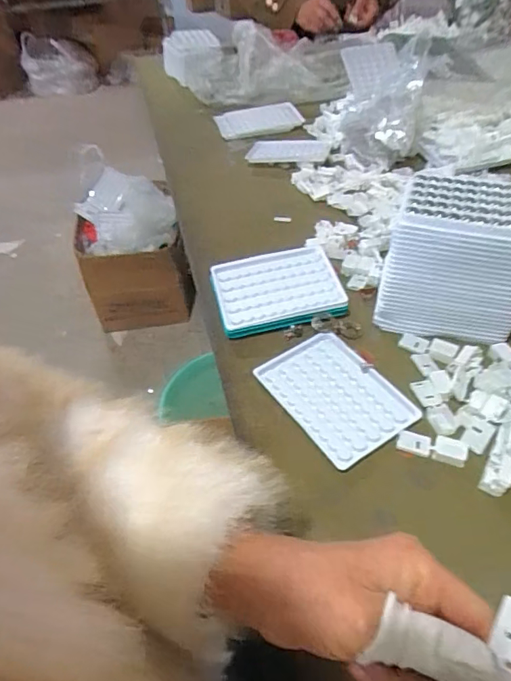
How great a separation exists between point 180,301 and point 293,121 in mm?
712

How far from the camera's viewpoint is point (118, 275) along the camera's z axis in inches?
53.32

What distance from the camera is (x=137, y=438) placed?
299 millimetres

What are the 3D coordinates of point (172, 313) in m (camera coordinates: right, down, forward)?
(-0.254, -0.081, 1.475)

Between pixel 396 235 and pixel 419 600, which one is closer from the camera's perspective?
pixel 419 600

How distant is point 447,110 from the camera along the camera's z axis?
0.79m

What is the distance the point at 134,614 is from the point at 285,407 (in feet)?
0.76

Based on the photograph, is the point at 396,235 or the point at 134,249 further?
the point at 134,249

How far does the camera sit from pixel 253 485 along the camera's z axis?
0.904ft

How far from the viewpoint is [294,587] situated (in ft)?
0.74

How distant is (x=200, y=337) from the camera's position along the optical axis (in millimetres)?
1474

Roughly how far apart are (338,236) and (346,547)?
17.00 inches

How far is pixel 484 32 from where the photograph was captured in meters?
1.19

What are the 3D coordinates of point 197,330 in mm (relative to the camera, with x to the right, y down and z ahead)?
(-174, -30, 1460)

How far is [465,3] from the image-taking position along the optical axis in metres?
1.17

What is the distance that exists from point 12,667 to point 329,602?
12.8cm

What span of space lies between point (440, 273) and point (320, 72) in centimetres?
72.0

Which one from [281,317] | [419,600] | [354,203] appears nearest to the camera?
[419,600]

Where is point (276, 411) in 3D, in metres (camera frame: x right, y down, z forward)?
(0.019, 0.064, 0.432)

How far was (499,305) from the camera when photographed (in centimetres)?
44.4

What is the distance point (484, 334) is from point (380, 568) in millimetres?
315

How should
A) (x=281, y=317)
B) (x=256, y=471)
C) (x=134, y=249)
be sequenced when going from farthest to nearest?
(x=134, y=249), (x=281, y=317), (x=256, y=471)

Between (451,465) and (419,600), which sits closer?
(419,600)
